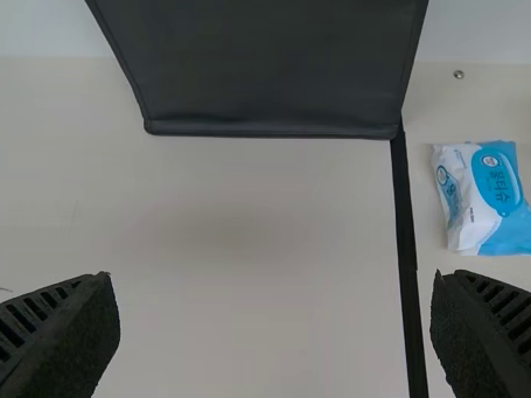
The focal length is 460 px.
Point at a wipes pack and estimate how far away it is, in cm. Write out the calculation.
Location: (491, 221)
Edge pixels: (476, 144), (498, 255)
Size in the image = √((498 − 476)² + (255 − 144)²) = 113 px
Actual size ≈ 11.8 cm
Depth = focal length × actual size ÷ size in the image = 460 × 11.8 ÷ 113 = 48.0 cm
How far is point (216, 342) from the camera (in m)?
0.437
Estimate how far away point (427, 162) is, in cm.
52.9
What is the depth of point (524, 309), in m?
0.092
